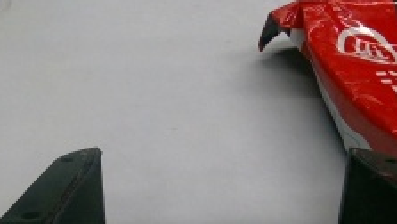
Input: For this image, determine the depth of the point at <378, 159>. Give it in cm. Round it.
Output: It's 9 centimeters away.
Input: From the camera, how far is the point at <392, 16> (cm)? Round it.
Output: 17 centimeters from the camera.
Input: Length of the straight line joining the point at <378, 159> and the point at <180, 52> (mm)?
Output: ~131 millimeters
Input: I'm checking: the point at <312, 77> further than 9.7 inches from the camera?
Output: no
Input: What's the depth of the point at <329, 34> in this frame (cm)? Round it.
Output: I'd say 16 centimeters.
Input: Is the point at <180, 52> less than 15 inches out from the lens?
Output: yes
